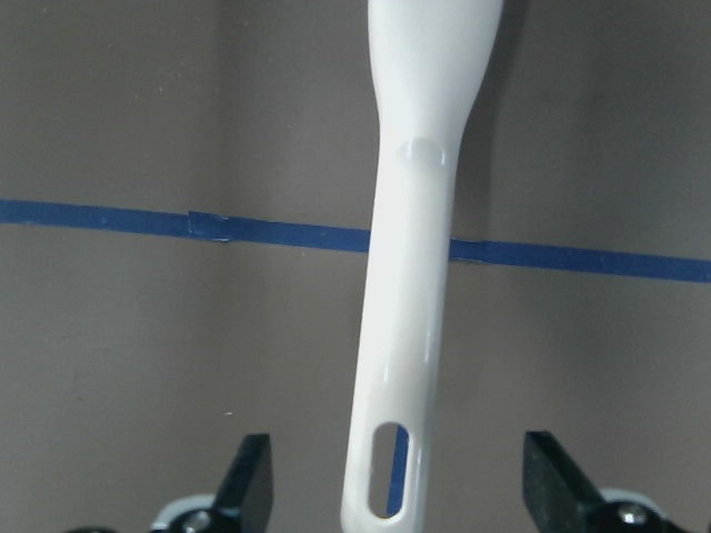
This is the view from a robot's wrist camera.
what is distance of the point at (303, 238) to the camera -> ~216 mm
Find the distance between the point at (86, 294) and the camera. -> ~225 mm
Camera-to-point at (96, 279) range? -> ~222 mm
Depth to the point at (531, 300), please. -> ~223 mm
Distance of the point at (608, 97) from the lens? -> ~198 mm
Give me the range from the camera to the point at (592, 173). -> ~206 mm
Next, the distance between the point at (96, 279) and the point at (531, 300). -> ~189 mm
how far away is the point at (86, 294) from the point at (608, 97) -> ~231 mm
